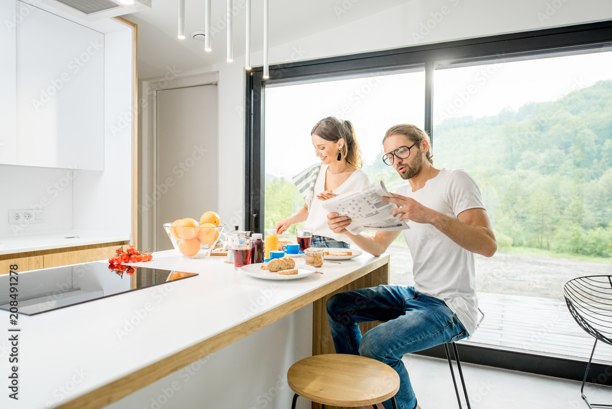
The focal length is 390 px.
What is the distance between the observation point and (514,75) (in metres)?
2.74

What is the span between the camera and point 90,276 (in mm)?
1233

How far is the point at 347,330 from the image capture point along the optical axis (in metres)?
1.74

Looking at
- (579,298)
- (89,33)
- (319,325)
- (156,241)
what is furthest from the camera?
(156,241)

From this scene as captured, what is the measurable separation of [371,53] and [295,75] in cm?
67

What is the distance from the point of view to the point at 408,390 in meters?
1.51

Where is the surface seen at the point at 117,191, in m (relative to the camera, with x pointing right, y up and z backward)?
(-1.40, 0.10, -2.93)

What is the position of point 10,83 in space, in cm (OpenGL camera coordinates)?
(-177, 72, -237)

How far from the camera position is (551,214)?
2.63 meters

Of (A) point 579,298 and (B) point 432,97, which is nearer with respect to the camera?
(A) point 579,298

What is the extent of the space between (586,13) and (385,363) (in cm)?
253

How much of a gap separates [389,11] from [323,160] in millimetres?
1435

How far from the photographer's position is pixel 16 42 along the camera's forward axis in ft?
7.91

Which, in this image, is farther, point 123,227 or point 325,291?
point 123,227

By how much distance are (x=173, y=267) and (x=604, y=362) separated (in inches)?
106

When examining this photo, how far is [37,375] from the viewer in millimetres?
567

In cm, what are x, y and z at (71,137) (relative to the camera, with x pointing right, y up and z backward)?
(-164, 47, -276)

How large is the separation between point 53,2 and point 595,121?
9.70ft

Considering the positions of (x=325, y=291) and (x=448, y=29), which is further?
(x=448, y=29)

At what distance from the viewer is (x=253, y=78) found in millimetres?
3586

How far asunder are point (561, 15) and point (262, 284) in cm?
266

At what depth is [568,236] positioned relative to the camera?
258cm

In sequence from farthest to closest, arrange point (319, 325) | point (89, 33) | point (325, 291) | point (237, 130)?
point (237, 130)
point (89, 33)
point (319, 325)
point (325, 291)
